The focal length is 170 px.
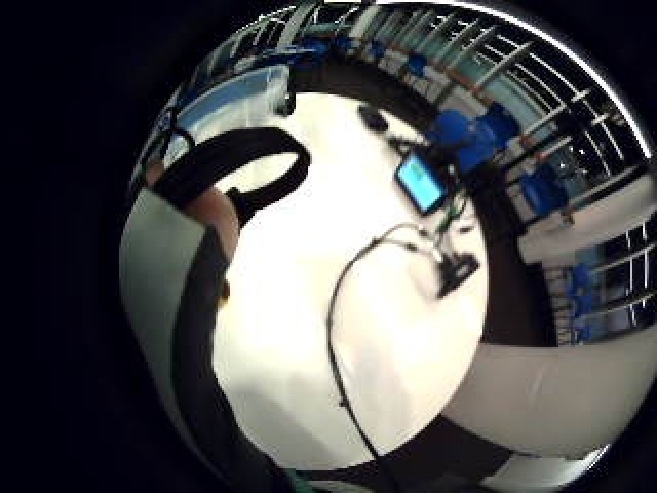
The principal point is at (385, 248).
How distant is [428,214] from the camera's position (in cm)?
36.9

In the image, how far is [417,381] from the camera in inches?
9.71

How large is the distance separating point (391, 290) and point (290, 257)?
0.178 meters

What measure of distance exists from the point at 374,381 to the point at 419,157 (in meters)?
0.420

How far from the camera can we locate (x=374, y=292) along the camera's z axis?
0.278m

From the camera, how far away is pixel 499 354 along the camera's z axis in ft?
2.017

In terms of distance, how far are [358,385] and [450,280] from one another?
255 mm

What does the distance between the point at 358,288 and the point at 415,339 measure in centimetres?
14.3

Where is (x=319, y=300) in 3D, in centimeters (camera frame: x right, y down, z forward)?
(-10.0, 7.9, 23.5)

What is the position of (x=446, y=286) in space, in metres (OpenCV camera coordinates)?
(0.121, 0.075, 0.315)

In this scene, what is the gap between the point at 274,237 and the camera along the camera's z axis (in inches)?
9.15

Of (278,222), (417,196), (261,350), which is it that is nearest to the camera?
(261,350)

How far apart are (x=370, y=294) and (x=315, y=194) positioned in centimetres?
20.9

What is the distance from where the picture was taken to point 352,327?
0.242 meters

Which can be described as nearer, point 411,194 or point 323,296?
point 323,296

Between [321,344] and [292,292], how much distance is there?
8.8 cm

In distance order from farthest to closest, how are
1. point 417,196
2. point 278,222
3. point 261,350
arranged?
1. point 417,196
2. point 278,222
3. point 261,350

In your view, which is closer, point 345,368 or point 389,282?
point 345,368

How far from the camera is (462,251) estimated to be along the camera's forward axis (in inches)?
15.94

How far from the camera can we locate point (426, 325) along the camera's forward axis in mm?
294

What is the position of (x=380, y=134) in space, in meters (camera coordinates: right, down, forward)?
(-0.014, -0.349, 0.440)

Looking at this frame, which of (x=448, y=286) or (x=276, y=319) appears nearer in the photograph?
(x=276, y=319)

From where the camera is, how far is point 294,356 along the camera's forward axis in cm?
18.8
